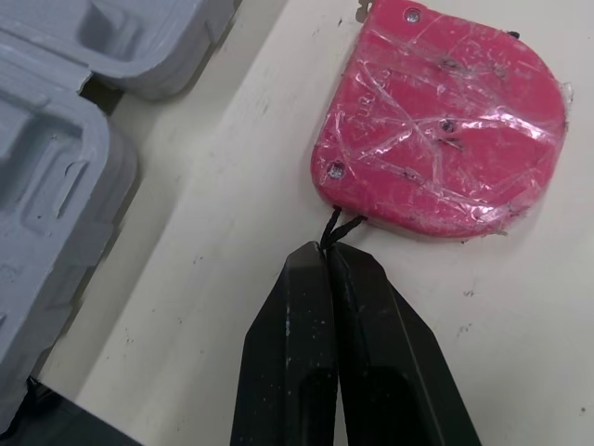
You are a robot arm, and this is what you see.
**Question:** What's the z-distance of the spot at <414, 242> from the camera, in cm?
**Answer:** The camera is 9.9 cm from the spot at <414, 242>.

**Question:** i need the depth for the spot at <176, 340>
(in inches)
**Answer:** Approximately 4.0 in.

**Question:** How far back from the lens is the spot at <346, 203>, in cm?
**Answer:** The spot at <346, 203> sits about 9.2 cm away.

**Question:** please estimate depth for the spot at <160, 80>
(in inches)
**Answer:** Roughly 4.0 in from the viewpoint.

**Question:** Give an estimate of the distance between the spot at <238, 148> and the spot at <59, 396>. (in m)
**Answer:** Somewhere around 0.087 m.

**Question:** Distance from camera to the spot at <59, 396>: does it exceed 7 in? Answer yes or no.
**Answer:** No.

